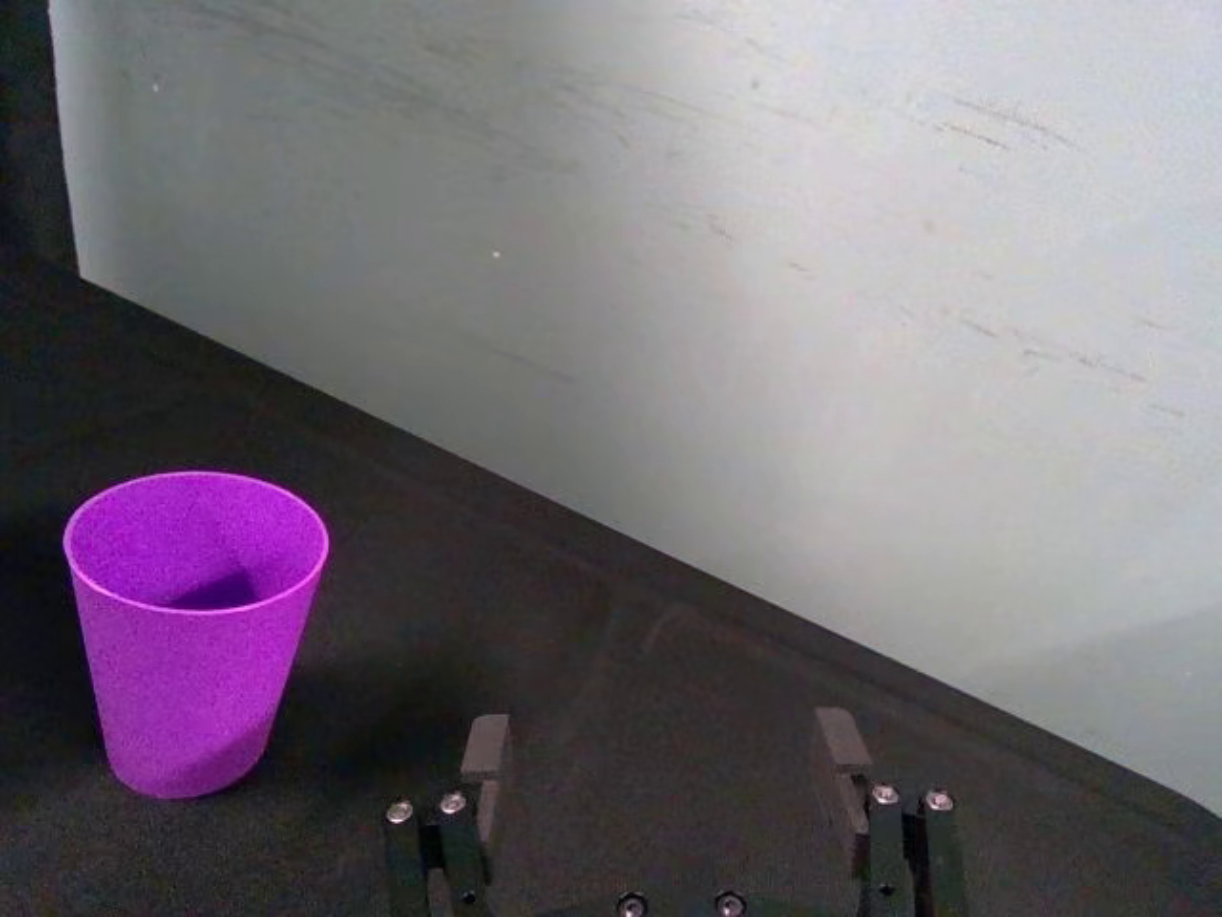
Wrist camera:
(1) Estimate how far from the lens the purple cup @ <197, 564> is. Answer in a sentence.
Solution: The camera sees the purple cup @ <197, 564> at a depth of 23.1 centimetres.
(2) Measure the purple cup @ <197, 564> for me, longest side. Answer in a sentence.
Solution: The object referred to as the purple cup @ <197, 564> is roughly 9.6 centimetres long.
